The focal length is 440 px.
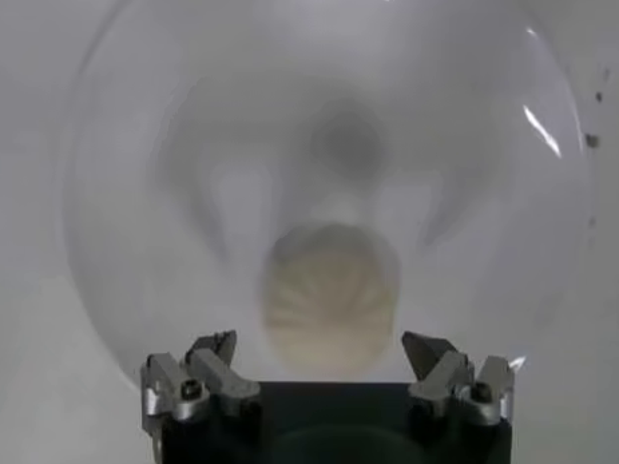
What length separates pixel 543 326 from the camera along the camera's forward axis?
0.30 m

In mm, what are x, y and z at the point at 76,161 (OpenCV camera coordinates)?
(-127, -38, 235)

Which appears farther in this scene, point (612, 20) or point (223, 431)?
point (612, 20)

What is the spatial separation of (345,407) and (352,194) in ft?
0.51

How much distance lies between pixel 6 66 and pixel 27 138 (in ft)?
0.14

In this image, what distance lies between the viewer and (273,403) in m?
0.15

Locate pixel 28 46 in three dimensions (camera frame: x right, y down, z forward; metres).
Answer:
(-0.160, -0.106, 0.246)

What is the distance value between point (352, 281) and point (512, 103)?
0.15 metres

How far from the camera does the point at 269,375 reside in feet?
0.91

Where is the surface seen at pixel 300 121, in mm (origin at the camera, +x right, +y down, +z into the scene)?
(-6, -67, 267)

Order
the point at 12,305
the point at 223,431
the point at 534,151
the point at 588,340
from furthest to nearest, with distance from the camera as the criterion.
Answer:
the point at 588,340 > the point at 534,151 > the point at 12,305 > the point at 223,431

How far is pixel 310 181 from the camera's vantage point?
0.27m

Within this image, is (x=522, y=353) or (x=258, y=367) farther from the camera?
(x=522, y=353)

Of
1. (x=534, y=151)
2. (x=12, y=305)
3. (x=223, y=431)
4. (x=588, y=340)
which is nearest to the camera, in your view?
(x=223, y=431)

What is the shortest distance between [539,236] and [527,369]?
9.7 cm

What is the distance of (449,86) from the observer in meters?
0.27

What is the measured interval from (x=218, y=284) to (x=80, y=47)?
15.9 centimetres

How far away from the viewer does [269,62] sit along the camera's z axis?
0.843ft

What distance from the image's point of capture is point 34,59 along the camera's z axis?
0.25 meters

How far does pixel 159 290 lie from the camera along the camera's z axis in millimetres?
261

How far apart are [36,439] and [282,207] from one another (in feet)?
0.69

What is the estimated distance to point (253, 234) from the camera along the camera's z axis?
0.27m

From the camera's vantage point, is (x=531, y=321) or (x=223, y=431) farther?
(x=531, y=321)
